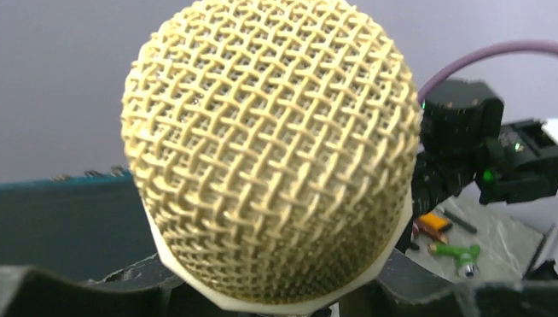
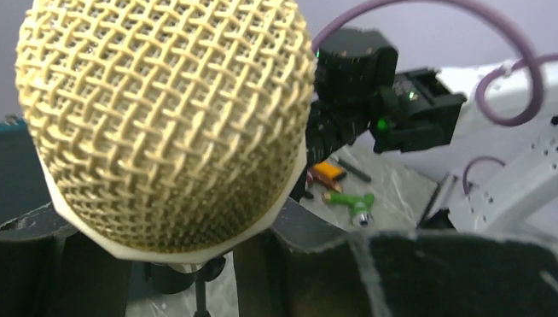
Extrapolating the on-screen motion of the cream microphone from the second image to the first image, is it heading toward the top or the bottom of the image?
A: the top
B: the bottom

B

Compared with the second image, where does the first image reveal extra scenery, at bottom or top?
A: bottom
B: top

B

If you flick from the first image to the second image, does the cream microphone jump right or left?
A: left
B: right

A

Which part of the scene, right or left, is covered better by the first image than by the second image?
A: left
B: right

A

